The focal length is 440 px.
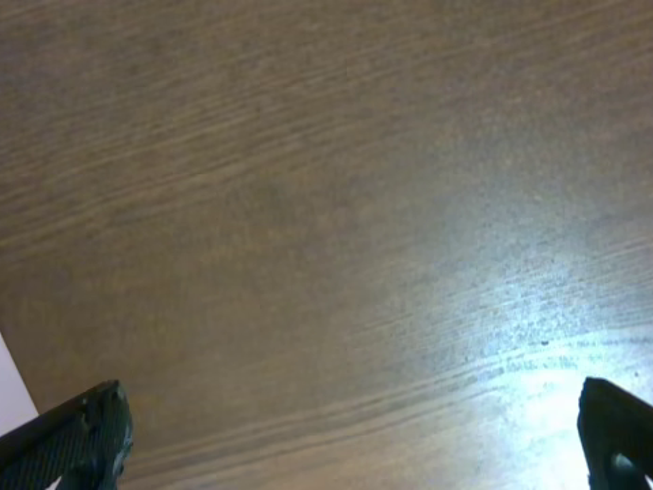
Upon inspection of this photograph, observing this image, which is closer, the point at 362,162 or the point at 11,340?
the point at 362,162

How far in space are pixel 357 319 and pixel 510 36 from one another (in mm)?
169

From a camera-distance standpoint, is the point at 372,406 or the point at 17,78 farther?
the point at 372,406

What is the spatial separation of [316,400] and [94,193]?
0.17 m

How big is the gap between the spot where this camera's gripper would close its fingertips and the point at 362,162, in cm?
15.6

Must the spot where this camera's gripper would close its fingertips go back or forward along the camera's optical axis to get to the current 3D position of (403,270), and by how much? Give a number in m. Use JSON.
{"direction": "forward", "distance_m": 0.151}

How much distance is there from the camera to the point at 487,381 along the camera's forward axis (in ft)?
0.88

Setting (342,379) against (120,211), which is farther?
(342,379)

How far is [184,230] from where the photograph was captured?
9.28 inches

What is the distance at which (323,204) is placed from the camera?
235 mm

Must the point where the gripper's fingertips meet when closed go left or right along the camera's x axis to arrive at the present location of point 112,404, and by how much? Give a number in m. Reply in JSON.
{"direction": "left", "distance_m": 0.046}

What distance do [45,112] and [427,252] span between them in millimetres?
206

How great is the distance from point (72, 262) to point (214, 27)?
14.1 centimetres

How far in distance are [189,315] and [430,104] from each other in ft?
0.56

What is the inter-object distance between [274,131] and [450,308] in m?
0.14

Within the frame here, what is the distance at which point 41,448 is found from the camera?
7.0 cm

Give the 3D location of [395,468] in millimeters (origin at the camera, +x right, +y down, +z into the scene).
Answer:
(45, 145, 283)

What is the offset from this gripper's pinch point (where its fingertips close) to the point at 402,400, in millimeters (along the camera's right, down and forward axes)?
(43, 61, 175)

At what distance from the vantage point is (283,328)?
25.3 cm

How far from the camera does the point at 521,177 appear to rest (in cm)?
23.4

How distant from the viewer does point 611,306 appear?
0.846 feet

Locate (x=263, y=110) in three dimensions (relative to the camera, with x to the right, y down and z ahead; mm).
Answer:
(-31, -67, 221)

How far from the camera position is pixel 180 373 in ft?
0.85

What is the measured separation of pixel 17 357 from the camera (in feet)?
0.83

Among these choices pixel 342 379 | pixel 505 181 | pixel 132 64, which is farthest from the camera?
pixel 342 379

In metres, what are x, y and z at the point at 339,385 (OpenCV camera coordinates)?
(0.008, 0.085, 0.265)

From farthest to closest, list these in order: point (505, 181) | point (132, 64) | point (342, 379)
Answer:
point (342, 379) → point (505, 181) → point (132, 64)
